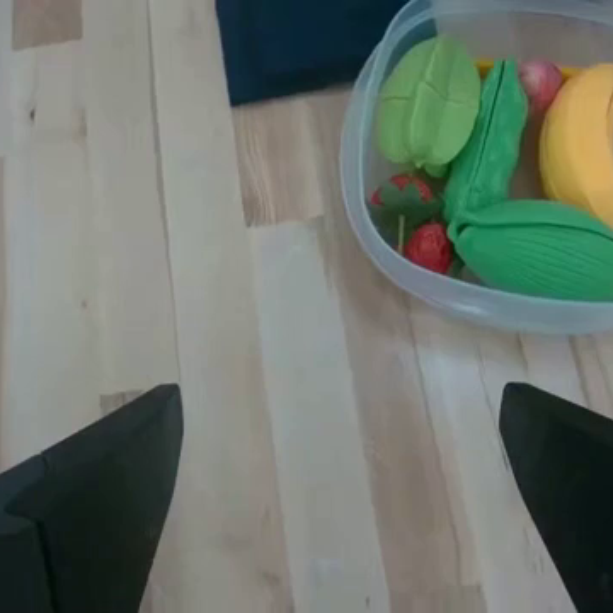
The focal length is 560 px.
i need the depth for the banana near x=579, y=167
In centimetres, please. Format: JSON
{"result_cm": 26.7}

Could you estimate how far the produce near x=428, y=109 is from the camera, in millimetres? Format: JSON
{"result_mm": 268}

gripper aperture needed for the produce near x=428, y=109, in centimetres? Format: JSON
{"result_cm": 4.9}

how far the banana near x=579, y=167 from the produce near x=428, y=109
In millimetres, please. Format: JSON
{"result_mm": 79}

